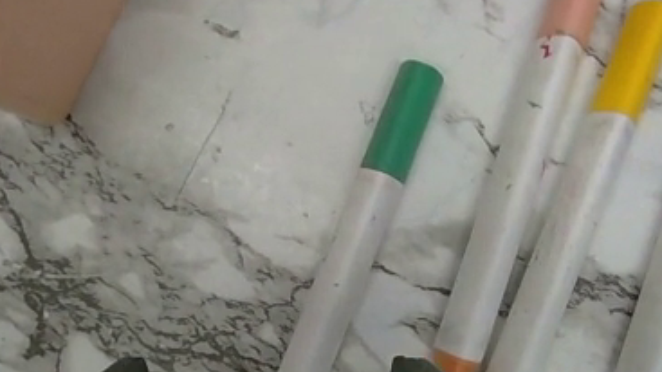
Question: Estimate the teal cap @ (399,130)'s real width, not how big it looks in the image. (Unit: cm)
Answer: 1.2

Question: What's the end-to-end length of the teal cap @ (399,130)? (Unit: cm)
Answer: 3.0

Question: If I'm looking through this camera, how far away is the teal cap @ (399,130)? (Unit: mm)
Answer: 187

